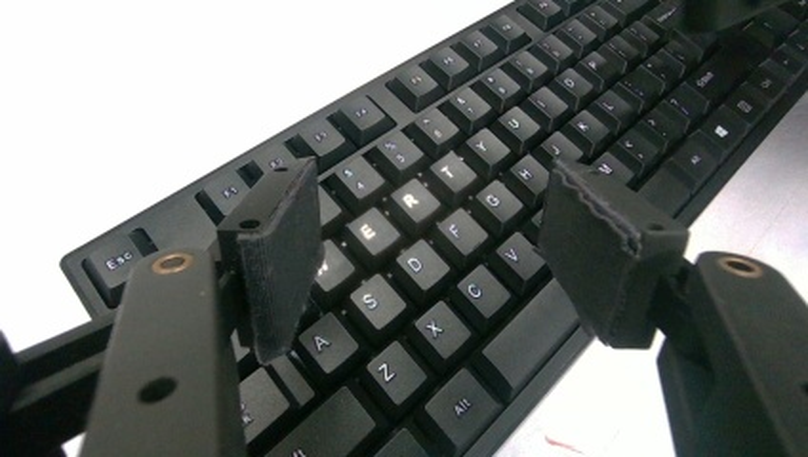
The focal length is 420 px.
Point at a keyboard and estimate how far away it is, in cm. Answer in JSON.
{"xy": [568, 80], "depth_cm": 17.8}
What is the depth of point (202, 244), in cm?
13.1
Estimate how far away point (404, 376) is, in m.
0.119
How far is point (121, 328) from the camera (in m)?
0.060
